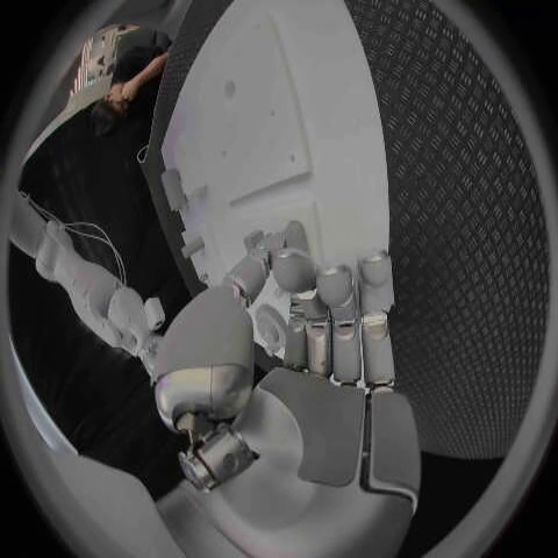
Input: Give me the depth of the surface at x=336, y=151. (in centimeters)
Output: 8.7
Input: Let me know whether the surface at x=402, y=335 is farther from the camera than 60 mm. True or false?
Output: True.
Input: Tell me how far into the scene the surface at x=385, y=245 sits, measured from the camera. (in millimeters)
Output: 95
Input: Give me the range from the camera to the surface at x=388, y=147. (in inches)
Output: 2.7
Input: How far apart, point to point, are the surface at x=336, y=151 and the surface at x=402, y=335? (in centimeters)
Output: 13.1
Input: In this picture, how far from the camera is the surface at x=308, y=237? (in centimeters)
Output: 12.1
